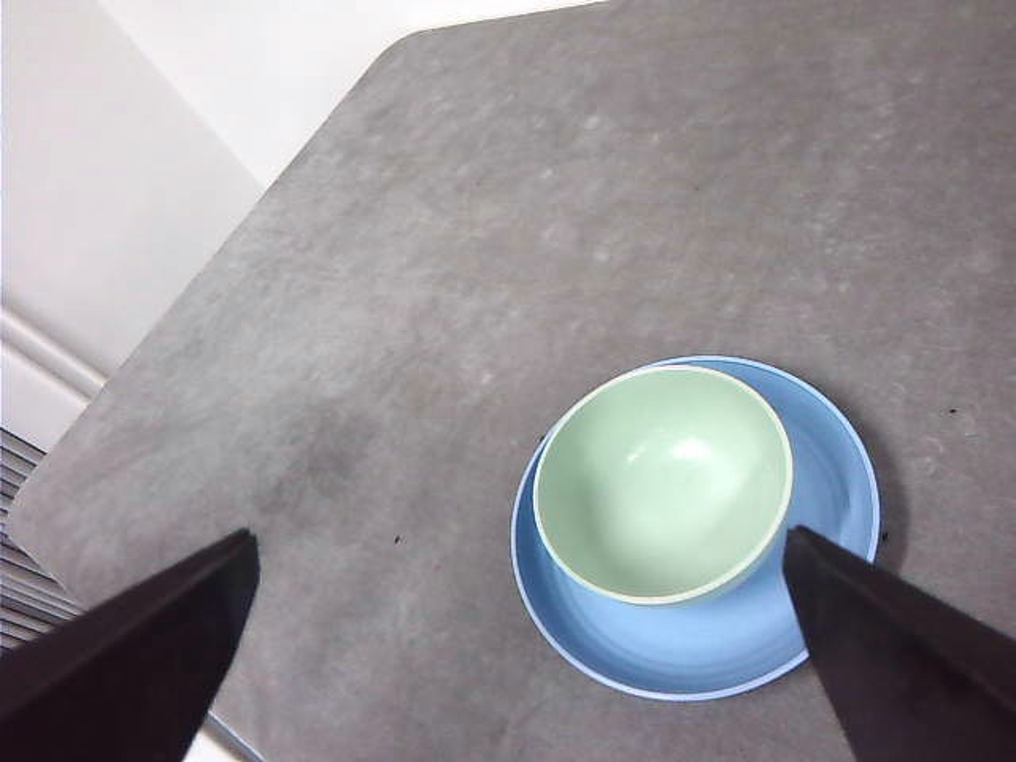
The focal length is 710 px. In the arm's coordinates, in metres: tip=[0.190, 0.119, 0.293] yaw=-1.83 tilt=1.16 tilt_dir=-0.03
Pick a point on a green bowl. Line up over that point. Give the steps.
Green bowl: at (665, 481)
Spot straight below the gripper: below the picture
Error right in the picture ≈ -0.036 m
Error up in the picture ≈ 0.181 m
Picture right, in the arm's axes = (cos(yaw), sin(yaw)) = (cos(-1.83), sin(-1.83)) = (-0.256, -0.967)
Picture up, in the arm's axes = (-sin(yaw), cos(yaw)) = (0.967, -0.256)
Move = error right × picture right + error up × picture up = -0.036 × (-0.256, -0.967) + 0.181 × (0.967, -0.256) = (0.184, -0.012) m
Goal = tip + move = (0.190, 0.119) + (0.184, -0.012) = (0.374, 0.107) m
Distance to move = √(0.184² + (-0.012)²) = 0.184 m
Lined up before moving (within 0.02 m)? 0.184 ≥ 0.02, so no
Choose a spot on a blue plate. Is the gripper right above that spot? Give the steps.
Blue plate: at (826, 478)
Spot straight below the gripper: below the picture
Error right in the picture ≈ 0.050 m
Error up in the picture ≈ 0.158 m
Picture right, in the arm's axes = (cos(yaw), sin(yaw)) = (cos(-1.83), sin(-1.83)) = (-0.256, -0.967)
Picture up, in the arm's axes = (-sin(yaw), cos(yaw)) = (0.967, -0.256)
Move = error right × picture right + error up × picture up = 0.050 × (-0.256, -0.967) + 0.158 × (0.967, -0.256) = (0.140, -0.089) m
Goal = tip + move = (0.190, 0.119) + (0.140, -0.089) = (0.330, 0.030) m
Distance to move = √(0.140² + (-0.089)²) = 0.166 m
Lined up (within 0.02 m)? 0.166 ≥ 0.02, so no
